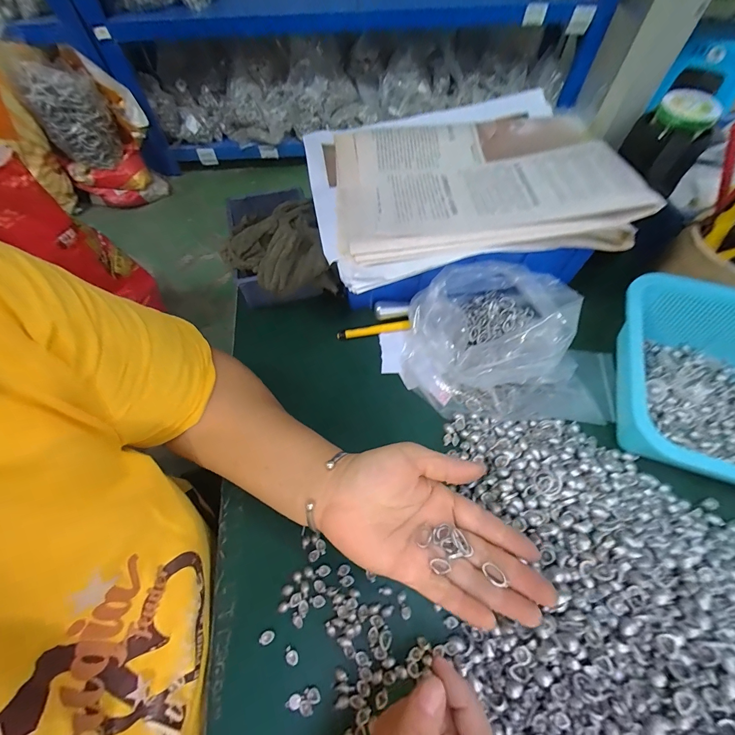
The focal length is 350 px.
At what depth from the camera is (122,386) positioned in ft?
0.65

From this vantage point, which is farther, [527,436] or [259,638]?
[527,436]

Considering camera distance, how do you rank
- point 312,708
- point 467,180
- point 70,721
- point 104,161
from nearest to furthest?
point 70,721 → point 312,708 → point 467,180 → point 104,161

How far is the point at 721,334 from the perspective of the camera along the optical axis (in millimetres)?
365

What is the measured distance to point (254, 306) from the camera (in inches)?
16.22

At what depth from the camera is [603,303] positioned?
1.548 ft

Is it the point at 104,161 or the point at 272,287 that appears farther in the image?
the point at 104,161

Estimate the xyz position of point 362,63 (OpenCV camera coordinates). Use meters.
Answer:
(-0.026, -1.458, 1.670)

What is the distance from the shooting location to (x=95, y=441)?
0.599 ft

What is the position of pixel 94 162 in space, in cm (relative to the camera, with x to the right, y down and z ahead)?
(-156.5, -117.2, 199.6)

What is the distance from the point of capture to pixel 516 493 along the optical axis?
0.29 meters

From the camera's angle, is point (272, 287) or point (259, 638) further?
point (272, 287)

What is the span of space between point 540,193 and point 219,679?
1.590 ft

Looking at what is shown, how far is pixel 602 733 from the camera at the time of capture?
0.22 metres

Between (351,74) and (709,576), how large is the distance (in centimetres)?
217.5

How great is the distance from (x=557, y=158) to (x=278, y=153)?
80.13 inches

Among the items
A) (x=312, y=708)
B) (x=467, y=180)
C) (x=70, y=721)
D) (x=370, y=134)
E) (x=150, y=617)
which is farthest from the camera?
(x=370, y=134)

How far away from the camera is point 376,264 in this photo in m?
0.32

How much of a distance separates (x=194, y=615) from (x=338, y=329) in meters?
0.28

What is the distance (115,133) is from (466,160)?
8.523 feet

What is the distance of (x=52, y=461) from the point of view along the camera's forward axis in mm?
158

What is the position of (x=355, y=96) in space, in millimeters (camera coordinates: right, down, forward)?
(-59, -1285, 1655)

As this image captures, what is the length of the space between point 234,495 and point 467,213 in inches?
13.44
